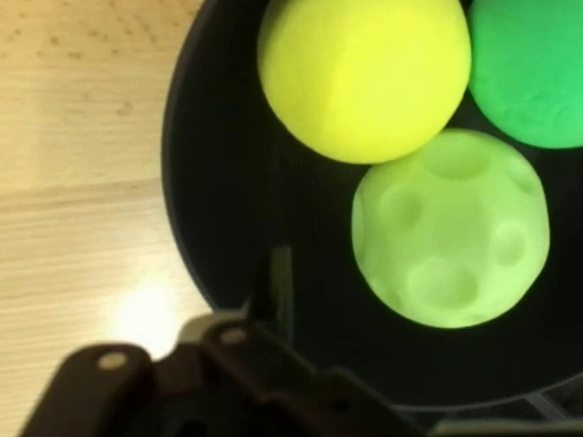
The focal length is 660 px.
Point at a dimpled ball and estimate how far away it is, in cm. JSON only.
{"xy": [451, 233], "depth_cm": 19.0}
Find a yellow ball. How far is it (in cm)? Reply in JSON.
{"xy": [366, 54], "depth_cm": 16.7}
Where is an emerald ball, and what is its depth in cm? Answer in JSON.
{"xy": [575, 41], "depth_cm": 17.2}
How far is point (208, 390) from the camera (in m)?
0.106
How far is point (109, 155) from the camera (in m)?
0.228
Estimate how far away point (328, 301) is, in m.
0.233
